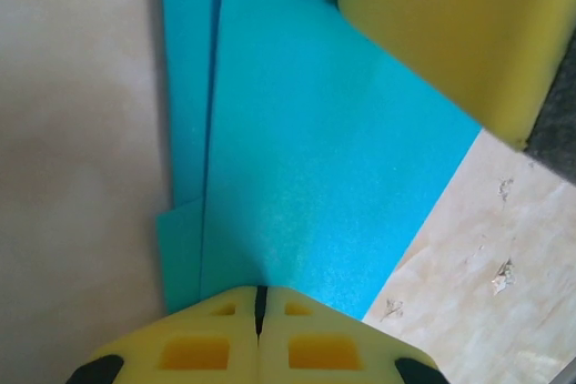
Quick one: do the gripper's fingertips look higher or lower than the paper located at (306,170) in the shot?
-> lower
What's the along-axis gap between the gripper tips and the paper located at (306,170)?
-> 0.4 in
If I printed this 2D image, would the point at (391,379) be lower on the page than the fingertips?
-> yes
